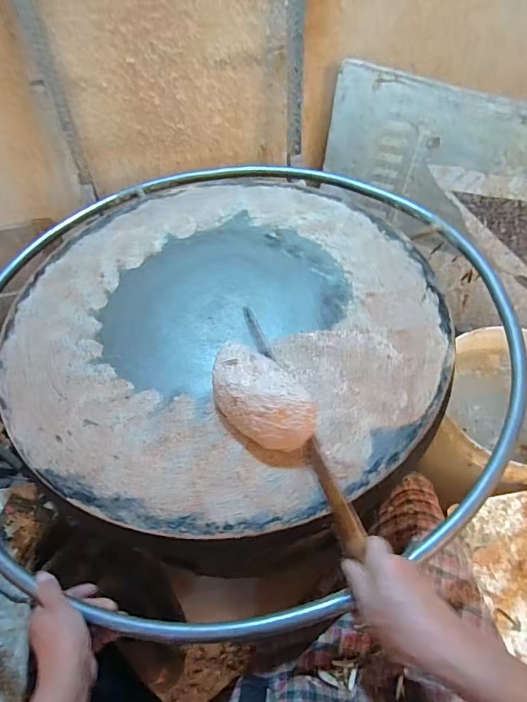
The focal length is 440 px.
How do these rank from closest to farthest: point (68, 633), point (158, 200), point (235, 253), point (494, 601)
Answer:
point (68, 633) < point (494, 601) < point (235, 253) < point (158, 200)

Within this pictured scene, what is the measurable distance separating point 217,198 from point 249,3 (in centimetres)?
33.9

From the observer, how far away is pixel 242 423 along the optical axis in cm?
50.8

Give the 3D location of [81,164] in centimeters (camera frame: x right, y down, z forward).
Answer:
(-36.2, -36.0, 90.0)

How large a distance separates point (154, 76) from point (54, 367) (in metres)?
0.616

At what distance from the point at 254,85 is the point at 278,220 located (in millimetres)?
358

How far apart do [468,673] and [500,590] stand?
32.9cm

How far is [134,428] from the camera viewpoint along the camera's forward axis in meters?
0.533

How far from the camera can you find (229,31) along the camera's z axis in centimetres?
87.6

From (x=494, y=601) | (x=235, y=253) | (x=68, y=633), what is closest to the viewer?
(x=68, y=633)

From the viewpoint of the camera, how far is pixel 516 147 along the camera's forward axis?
0.843 metres

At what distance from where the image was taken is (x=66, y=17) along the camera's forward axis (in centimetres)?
78.5

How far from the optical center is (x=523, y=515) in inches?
25.41

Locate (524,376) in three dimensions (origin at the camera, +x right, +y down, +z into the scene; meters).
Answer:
(0.334, 0.037, 0.582)

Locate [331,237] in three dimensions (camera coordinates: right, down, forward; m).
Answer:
(0.108, -0.176, 0.739)

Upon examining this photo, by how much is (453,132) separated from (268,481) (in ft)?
2.486

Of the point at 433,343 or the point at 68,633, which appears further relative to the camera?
the point at 433,343

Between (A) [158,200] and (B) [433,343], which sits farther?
(A) [158,200]

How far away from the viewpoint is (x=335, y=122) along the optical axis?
3.239 ft

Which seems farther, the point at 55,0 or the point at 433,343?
the point at 55,0

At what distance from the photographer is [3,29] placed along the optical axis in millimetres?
793

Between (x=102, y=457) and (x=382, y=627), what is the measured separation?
35.3 centimetres

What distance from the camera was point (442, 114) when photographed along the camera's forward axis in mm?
881
